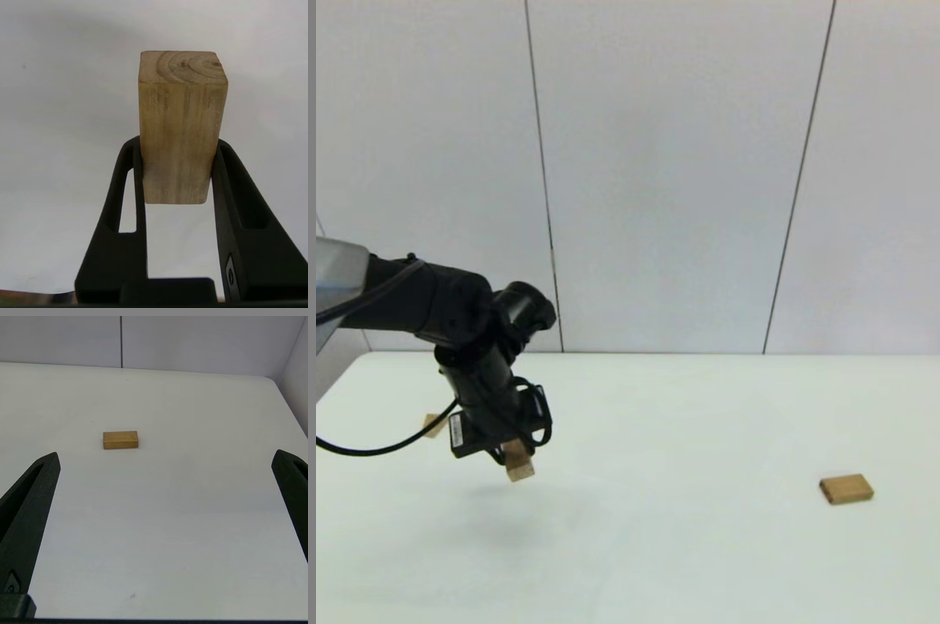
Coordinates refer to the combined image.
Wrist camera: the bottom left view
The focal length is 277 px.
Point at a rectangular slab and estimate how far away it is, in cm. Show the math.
Pixel: (121, 439)
Edge pixels: (102, 440), (137, 439)
Apparent size = sqrt((137 - 102)^2 + (440 - 439)^2) = 35 px
Physical size: about 5.7 cm
Depth = focal length * physical size / apparent size = 277 * 5.7 / 35 = 45.1 cm
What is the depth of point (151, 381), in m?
0.626
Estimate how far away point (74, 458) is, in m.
0.438
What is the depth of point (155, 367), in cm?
65.9
